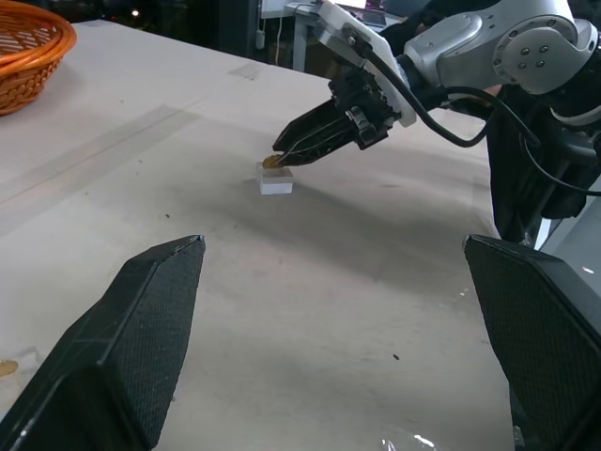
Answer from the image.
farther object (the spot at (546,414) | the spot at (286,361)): The spot at (286,361)
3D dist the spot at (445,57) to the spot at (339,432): 10.2 in
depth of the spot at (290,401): 7.7 in
